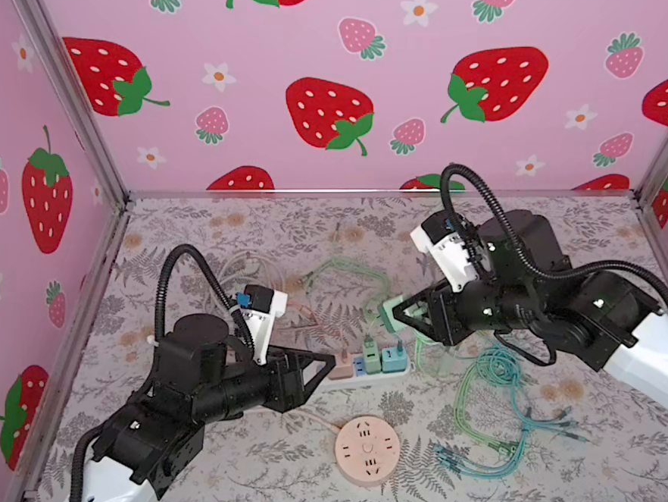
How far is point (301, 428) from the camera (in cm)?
90.7
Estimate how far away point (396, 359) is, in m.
0.906
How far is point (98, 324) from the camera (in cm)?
103.3
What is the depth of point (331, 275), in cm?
110.2
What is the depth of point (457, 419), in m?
0.909
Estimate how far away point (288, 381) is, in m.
0.643
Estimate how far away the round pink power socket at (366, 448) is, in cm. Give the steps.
Endpoints: (366, 416), (366, 481)
Physical size: about 9.6 cm
Apparent size = 481 - 416 = 65 px
Focal length: about 550 px
Distance = focal length * physical size / apparent size = 550 * 9.6 / 65 = 81.2 cm
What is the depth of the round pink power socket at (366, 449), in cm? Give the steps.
Endpoints: (334, 449), (399, 449)
Physical size: about 10.1 cm
Apparent size = 399 - 334 = 65 px
Distance = focal length * physical size / apparent size = 550 * 10.1 / 65 = 85.5 cm
